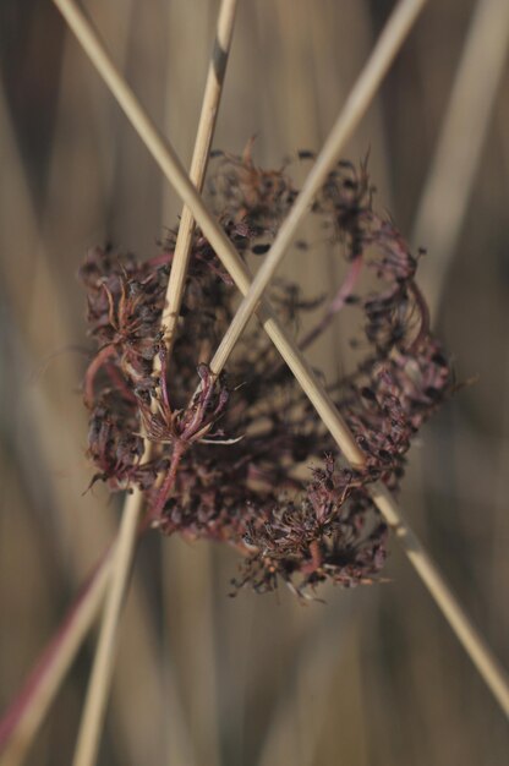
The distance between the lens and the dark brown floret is 14.7 centimeters.
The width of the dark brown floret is 3.9 centimeters.
